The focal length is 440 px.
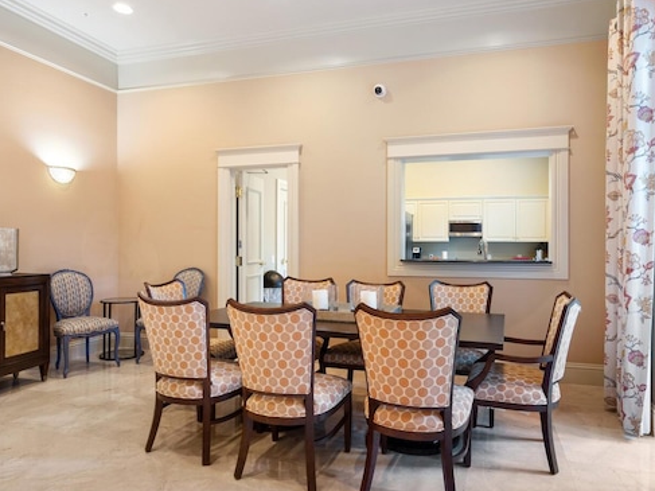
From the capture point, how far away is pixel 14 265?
3.97 m

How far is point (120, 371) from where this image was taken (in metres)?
4.41

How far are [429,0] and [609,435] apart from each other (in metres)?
3.76

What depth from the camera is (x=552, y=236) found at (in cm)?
383

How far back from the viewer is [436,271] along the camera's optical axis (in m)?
4.18

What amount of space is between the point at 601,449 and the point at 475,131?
274cm

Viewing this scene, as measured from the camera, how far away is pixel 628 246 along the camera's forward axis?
8.90 feet

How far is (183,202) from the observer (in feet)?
16.9

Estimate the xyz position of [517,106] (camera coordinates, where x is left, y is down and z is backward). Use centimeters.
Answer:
(-175, -127, -390)

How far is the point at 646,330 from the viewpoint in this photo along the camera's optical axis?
8.79ft

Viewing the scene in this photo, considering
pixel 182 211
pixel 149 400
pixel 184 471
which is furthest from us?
pixel 182 211

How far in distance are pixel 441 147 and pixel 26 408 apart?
4042mm

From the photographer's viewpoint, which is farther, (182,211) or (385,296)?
(182,211)

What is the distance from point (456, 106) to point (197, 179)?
2944 millimetres

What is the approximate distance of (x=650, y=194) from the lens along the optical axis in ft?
8.70

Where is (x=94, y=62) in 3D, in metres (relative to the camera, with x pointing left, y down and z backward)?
(2.61, -2.06, -5.10)

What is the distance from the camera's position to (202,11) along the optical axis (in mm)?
4263

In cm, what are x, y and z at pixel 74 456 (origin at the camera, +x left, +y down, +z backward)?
(145, 122, -262)

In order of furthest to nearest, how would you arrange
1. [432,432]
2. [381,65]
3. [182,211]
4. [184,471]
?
1. [182,211]
2. [381,65]
3. [184,471]
4. [432,432]

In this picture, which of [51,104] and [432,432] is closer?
[432,432]

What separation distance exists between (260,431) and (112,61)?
462 centimetres

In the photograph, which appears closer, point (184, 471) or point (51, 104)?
point (184, 471)

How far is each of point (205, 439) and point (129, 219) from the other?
142 inches
